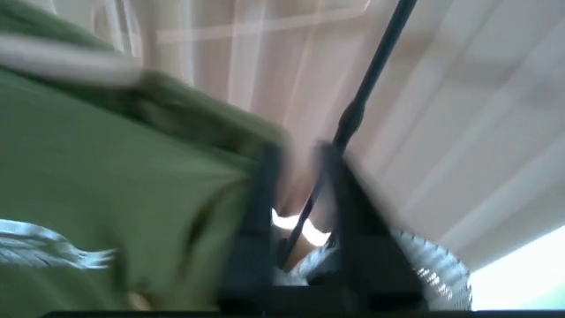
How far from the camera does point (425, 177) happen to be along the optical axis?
825 mm

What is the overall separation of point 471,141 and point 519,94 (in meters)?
0.14

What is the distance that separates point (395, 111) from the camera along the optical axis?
2.241 ft

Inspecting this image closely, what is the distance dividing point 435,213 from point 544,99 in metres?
0.45

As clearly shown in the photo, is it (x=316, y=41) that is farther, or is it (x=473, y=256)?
(x=473, y=256)

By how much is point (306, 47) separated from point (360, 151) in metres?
0.33

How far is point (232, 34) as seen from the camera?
2.020 ft

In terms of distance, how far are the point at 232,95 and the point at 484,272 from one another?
2.929 feet

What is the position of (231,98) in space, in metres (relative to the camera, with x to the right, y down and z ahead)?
(-0.128, -0.157, 0.746)

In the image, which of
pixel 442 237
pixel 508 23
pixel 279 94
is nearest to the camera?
pixel 508 23

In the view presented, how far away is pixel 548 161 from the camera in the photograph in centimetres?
69.4

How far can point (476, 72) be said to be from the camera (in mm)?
581

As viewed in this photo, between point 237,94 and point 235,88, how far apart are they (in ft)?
0.06

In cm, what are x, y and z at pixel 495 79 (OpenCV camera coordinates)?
(43.6, -16.2, 58.5)

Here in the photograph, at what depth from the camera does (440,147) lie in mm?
735

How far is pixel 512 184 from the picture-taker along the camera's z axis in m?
0.77

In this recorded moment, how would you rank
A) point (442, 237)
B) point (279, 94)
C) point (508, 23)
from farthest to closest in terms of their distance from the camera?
point (442, 237), point (279, 94), point (508, 23)

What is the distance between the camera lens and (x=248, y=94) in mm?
728

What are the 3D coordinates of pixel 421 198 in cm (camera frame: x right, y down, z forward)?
(43.5, 12.0, 89.8)

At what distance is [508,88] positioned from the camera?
0.59 metres

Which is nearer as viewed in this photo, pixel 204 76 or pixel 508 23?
pixel 508 23

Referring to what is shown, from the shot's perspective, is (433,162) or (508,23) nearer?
(508,23)

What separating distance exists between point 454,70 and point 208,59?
52.9cm
